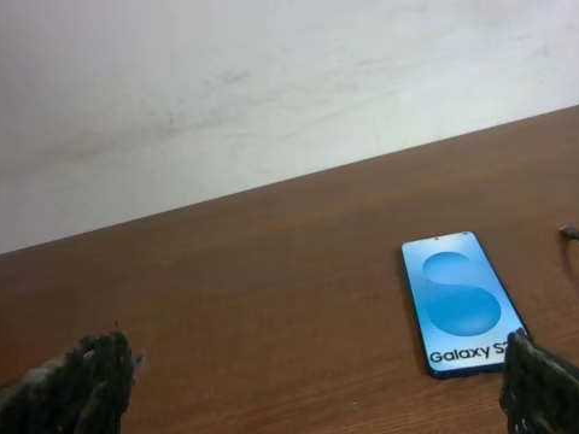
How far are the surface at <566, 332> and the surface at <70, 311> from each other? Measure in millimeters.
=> 498
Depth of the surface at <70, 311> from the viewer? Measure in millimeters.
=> 474
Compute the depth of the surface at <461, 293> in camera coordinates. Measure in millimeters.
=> 314
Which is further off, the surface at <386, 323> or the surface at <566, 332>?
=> surface at <386, 323>
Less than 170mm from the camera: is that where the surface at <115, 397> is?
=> yes
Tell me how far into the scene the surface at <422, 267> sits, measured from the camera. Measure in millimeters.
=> 356
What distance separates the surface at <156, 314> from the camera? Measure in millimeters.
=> 423
